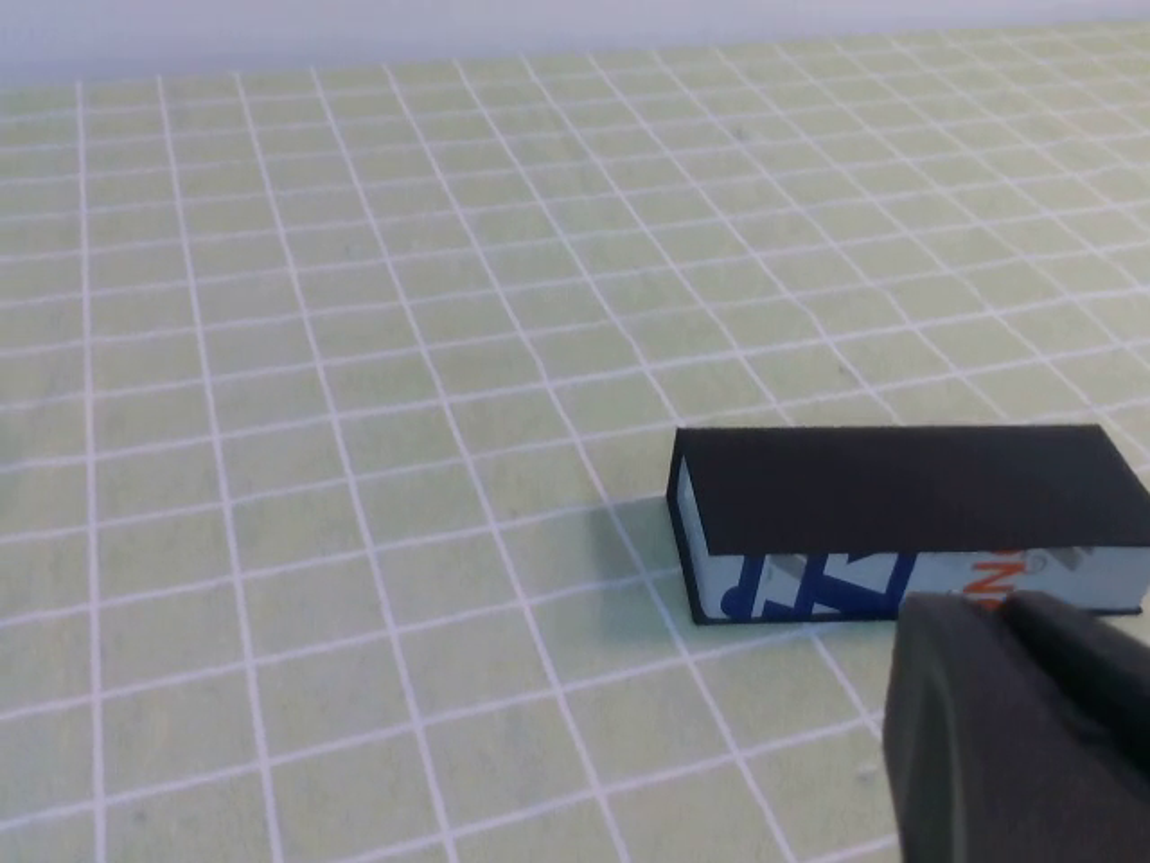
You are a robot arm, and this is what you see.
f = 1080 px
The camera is 304 mm above the work surface.
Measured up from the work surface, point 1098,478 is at 40 mm.
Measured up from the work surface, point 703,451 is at 38 mm.
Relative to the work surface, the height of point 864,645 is 0 mm.
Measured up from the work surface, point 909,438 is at 43 mm.
